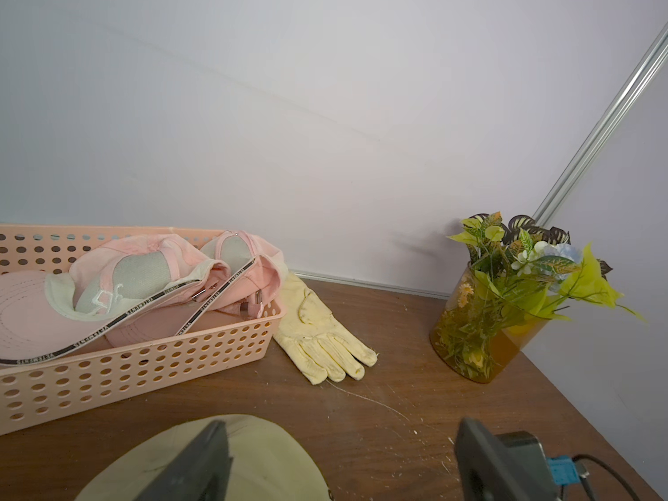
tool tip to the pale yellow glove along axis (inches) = 12.0
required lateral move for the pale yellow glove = left
